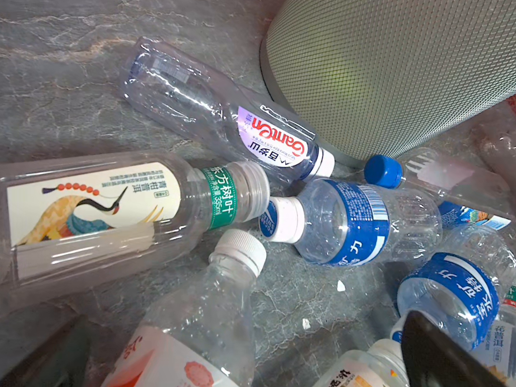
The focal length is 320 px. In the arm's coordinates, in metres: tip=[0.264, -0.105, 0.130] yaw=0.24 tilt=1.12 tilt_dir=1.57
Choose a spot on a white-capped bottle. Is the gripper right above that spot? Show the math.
White-capped bottle: pixel (179, 380)
Going straight down, the gripper lands at: (181, 350)
Gap right in the image ≈ 0.000 m
Gap up in the image ≈ -0.009 m
Image right, in the arm's axes = (cos(yaw), sin(yaw)) = (cos(0.24), sin(0.24)) = (0.971, 0.238)
Image up, in the arm's axes = (-sin(yaw), cos(yaw)) = (-0.238, 0.971)
Move = gap right × image right + gap up × image up = 0.000 × (0.971, 0.238) + (-0.009) × (-0.238, 0.971) = (0.002, -0.009) m
Target = tip + move = (0.264, -0.105) + (0.002, -0.009) = (0.266, -0.114) m
Distance to move = √(0.002² + (-0.009)²) = 0.009 m
Lined up (within 0.02 m)? 0.009 < 0.02, so yes
